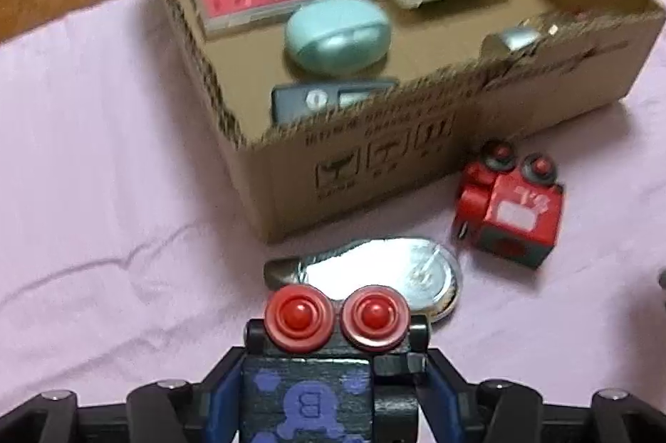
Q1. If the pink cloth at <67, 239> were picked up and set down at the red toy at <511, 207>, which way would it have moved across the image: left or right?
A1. right

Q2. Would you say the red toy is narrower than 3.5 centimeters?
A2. no

